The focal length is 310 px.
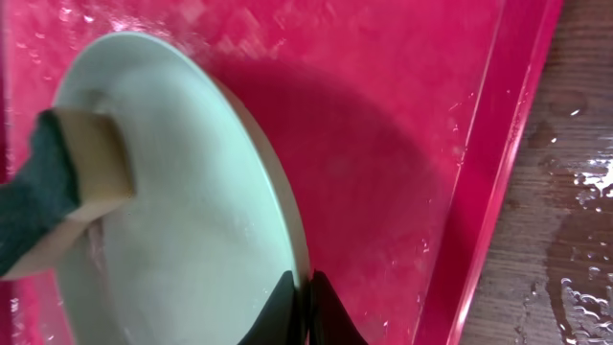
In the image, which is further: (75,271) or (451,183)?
(75,271)

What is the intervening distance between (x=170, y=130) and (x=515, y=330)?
0.624 ft

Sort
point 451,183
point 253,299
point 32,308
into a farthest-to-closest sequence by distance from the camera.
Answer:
1. point 32,308
2. point 451,183
3. point 253,299

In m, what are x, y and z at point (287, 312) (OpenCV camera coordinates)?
(-0.003, 0.031, 0.067)

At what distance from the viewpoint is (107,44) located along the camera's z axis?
13.1cm

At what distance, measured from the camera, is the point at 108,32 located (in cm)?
17.7

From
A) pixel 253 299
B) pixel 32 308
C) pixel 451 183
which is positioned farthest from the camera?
pixel 32 308

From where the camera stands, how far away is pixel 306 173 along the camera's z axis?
163 mm

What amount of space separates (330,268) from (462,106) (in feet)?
0.34

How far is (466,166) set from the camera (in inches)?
5.71

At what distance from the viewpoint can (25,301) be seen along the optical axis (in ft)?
0.73

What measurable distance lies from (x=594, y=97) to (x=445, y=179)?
0.07m

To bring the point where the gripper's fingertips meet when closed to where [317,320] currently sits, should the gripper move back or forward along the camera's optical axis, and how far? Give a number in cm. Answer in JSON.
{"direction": "back", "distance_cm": 3.0}

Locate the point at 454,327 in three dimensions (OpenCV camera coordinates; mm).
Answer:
(76, 78, 155)

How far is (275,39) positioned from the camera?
15.7cm

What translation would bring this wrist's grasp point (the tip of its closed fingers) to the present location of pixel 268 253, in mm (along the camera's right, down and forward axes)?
(-13, -4, 22)

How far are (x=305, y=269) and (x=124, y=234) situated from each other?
12.7 cm

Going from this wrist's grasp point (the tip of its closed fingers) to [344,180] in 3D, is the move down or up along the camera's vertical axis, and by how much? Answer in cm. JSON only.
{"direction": "up", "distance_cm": 3.0}

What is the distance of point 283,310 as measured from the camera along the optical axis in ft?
0.22

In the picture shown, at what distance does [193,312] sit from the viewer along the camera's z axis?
0.15 metres

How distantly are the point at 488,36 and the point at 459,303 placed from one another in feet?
0.41

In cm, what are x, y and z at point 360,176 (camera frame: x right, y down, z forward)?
(2.9, 0.3, 15.7)

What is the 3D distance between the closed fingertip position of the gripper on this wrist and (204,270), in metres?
0.07

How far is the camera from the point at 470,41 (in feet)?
0.45

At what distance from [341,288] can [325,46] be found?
12.6 cm

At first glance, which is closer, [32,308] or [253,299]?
[253,299]
